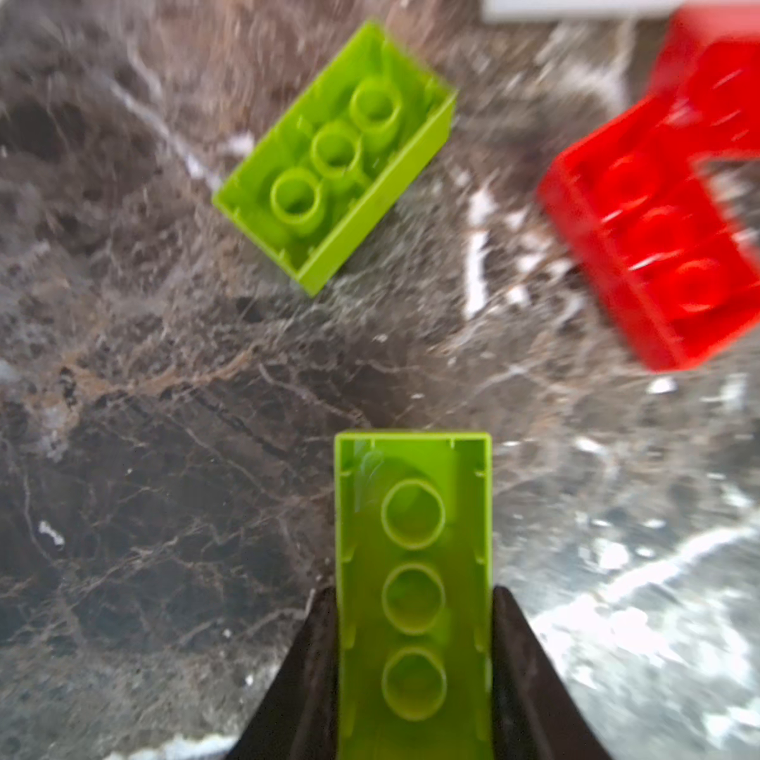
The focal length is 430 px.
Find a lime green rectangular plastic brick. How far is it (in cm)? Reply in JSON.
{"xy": [415, 489], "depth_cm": 8.6}
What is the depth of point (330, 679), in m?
0.076
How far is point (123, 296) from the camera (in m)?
0.134
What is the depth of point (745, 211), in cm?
13.9
